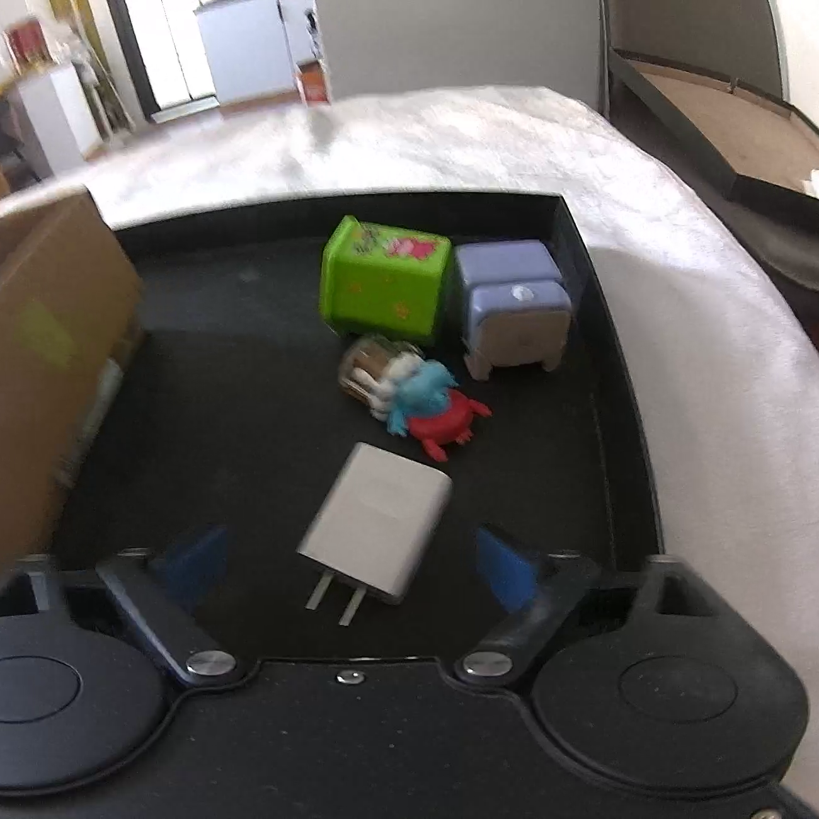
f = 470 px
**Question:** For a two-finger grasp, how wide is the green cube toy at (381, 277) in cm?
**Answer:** 4.8 cm

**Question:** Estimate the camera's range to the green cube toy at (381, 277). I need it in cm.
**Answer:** 17.8 cm

